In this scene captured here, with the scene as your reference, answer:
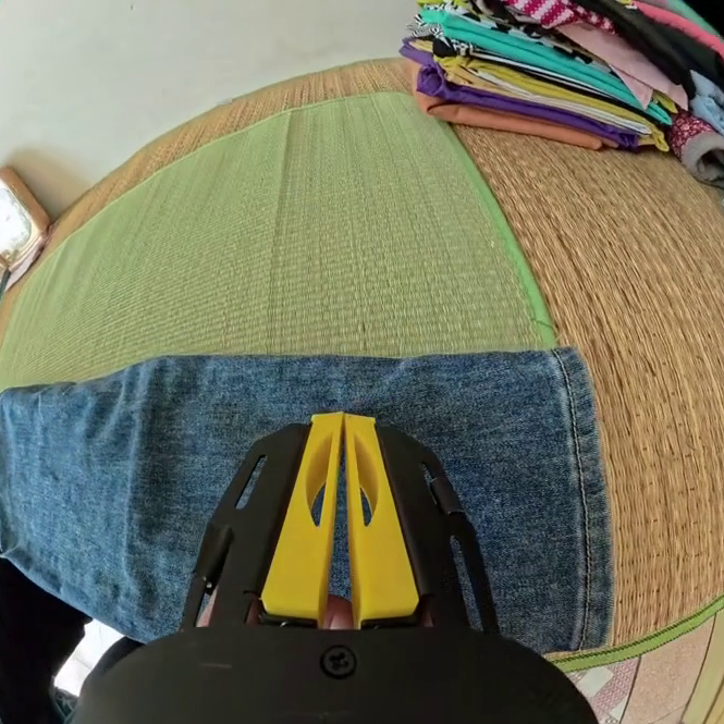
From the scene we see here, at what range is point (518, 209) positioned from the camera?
0.286 meters

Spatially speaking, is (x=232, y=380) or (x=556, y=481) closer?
(x=556, y=481)

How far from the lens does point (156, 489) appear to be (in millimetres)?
209

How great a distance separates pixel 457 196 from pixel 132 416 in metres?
0.401

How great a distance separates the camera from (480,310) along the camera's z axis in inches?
9.47

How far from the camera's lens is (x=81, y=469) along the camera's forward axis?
0.244 metres

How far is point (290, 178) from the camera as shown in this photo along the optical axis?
1.237ft

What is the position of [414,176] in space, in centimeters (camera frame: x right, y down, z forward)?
(6.2, -21.8, 32.9)

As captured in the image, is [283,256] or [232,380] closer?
[232,380]

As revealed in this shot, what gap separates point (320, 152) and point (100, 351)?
0.417 meters

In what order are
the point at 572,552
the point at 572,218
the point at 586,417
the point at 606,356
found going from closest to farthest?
1. the point at 572,552
2. the point at 586,417
3. the point at 606,356
4. the point at 572,218

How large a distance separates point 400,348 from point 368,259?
0.100 meters

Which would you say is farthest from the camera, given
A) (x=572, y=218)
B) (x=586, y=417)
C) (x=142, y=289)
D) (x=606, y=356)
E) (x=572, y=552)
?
(x=142, y=289)

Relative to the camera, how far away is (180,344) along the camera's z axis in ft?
0.970

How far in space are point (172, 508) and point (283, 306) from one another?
0.206 meters

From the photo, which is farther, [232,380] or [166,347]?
[166,347]

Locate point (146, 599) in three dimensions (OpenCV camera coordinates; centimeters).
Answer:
(-18.4, 19.1, 16.3)

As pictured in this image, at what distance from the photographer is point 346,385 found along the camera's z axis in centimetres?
22.1

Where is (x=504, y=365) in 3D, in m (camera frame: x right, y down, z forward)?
(0.098, -0.001, 0.200)

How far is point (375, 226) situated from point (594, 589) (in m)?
0.348

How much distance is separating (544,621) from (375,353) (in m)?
0.223

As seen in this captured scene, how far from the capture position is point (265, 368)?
236mm

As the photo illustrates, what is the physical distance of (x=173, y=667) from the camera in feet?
0.093
